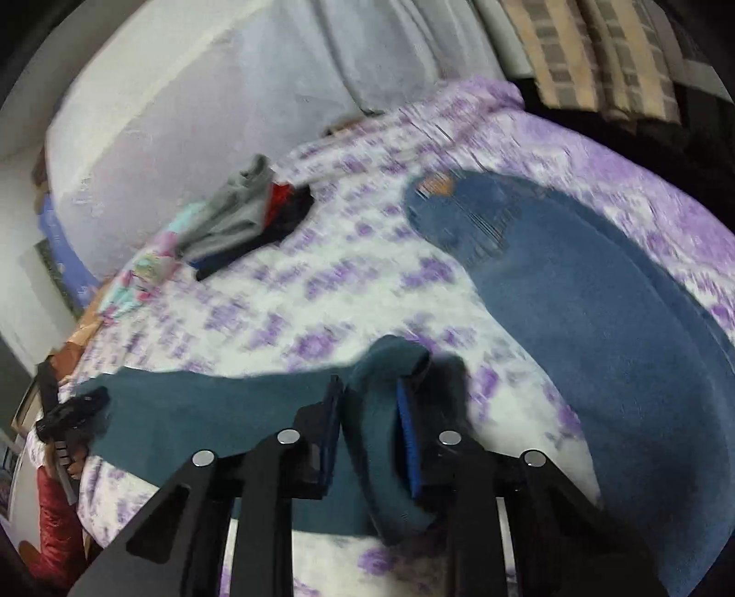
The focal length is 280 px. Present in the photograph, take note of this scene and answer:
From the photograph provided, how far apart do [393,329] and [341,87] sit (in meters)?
0.730

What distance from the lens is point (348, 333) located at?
20.8 centimetres

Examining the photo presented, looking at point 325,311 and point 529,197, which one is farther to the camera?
point 325,311

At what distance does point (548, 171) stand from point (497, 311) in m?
0.313

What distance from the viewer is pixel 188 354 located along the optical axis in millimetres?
289

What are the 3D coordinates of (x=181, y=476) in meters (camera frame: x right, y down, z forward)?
(-0.050, 0.044, 0.054)

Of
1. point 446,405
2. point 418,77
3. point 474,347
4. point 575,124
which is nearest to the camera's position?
point 446,405

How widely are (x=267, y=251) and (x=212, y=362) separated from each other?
0.244 metres

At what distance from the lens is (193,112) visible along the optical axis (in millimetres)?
617

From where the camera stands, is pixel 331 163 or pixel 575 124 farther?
pixel 331 163

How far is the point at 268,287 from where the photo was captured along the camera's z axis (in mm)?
338

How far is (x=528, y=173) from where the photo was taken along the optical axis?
1.064 feet

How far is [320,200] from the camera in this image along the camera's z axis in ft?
1.804

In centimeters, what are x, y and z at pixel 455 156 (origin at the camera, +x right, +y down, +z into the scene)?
(16.4, -30.1, 46.7)

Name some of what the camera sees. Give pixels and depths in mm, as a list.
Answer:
- teal pants (230, 413): 174 mm

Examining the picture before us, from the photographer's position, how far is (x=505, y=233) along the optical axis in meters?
0.146

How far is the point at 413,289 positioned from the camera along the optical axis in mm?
218

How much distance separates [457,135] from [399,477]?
64.0cm
